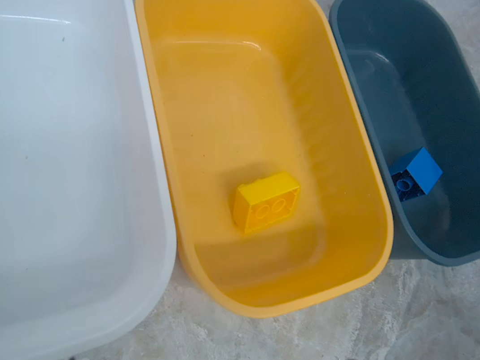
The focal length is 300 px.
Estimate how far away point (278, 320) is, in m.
0.250
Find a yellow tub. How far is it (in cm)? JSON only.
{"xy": [250, 68], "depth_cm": 29.9}
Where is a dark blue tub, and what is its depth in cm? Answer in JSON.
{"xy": [461, 138], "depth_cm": 31.6}
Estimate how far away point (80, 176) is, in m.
0.223
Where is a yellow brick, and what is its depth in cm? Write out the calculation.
Pixel: (267, 203)
Edges: (231, 214), (299, 192)
Size in pixels = √((299 − 231)² + (214 − 192)²) = 71 px
Actual size ≈ 5.7 cm
Distance = focal length × actual size / size in pixels = 300 × 5.7 / 71 = 24.1 cm
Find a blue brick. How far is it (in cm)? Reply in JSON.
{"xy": [416, 173], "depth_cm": 29.4}
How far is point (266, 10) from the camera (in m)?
0.273
